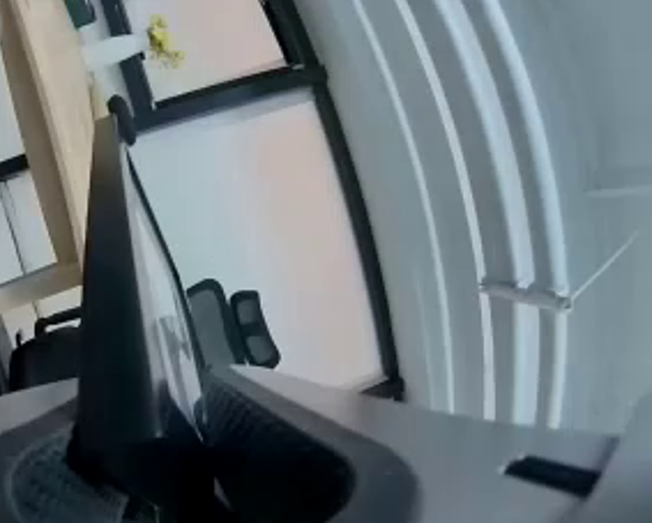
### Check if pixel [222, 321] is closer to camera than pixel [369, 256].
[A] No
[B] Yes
B

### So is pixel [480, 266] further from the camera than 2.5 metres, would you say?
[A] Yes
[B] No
B

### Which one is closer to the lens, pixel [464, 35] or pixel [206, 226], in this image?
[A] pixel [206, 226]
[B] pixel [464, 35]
B

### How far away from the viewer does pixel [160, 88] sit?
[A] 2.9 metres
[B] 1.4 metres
B

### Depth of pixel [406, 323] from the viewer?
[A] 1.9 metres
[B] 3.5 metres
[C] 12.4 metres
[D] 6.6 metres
A

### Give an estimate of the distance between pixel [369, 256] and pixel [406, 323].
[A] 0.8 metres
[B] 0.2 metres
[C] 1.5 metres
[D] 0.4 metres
D

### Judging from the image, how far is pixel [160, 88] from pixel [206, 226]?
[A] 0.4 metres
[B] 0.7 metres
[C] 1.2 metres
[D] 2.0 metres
B

